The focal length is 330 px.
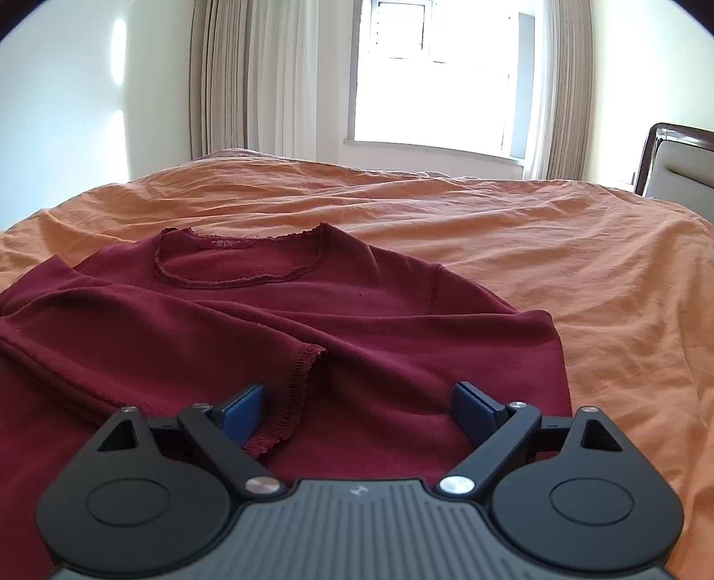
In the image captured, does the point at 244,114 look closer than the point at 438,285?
No

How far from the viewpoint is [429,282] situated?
0.24m

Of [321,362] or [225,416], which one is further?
[321,362]

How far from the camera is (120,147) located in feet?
5.07

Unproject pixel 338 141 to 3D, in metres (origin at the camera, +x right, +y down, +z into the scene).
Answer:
(-0.171, -1.327, 2.363)

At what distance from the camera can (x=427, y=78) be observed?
8.178 ft

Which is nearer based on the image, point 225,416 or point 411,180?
point 225,416

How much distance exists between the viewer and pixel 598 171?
5.855 feet

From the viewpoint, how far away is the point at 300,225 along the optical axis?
35.7 centimetres

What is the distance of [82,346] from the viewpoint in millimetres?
160

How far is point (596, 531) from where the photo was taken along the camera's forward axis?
0.04 meters

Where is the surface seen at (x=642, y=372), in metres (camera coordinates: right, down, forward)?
(0.206, 0.046, 0.174)

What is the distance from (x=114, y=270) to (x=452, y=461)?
32.9cm

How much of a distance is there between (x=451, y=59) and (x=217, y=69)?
6.911 feet

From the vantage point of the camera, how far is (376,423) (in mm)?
139

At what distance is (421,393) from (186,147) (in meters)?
2.94

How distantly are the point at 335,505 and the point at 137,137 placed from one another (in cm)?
256.3
